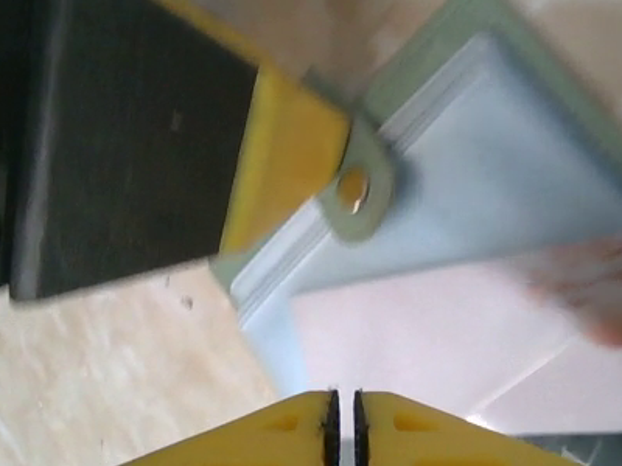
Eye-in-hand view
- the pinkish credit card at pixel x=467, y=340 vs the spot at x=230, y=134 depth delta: 34 millimeters
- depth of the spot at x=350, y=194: 138 millimeters
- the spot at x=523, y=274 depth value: 127 millimeters
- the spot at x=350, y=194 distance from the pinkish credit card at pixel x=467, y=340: 42 millimeters
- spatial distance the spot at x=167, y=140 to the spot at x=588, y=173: 79 millimeters
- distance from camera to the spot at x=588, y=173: 115 millimeters
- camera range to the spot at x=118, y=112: 95 millimeters
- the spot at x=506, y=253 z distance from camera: 128 millimeters
